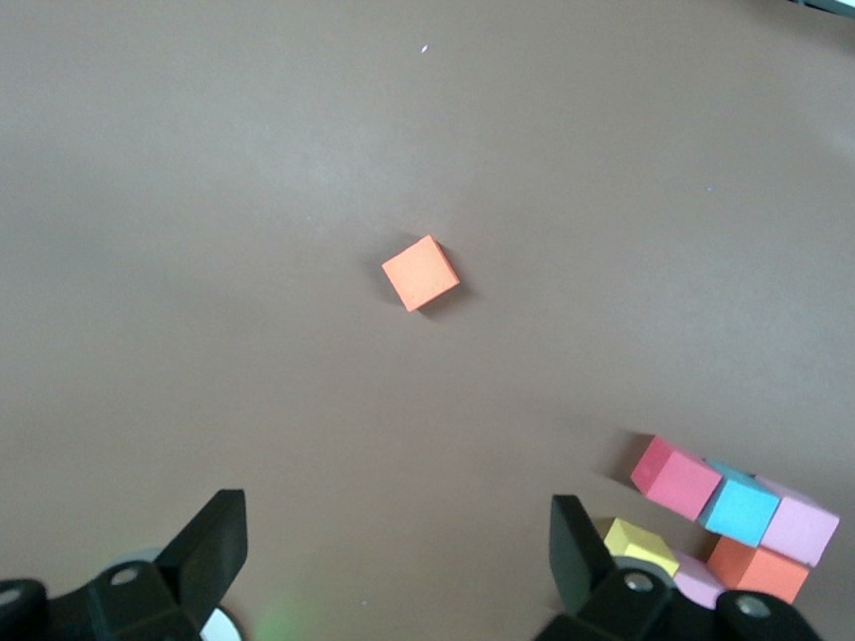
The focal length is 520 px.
Question: What's the grasp width for the orange block at column 420, row 273? (Unit: millimeters)
Answer: Looks like 63 millimeters.

Question: How far off is the orange block at column 420, row 273 from whoever took this picture? (Unit: millimeters)
Answer: 558 millimeters or so.

Question: Camera distance of the light blue block at column 740, row 508? (Unit: millimeters)
Answer: Maybe 549 millimeters.

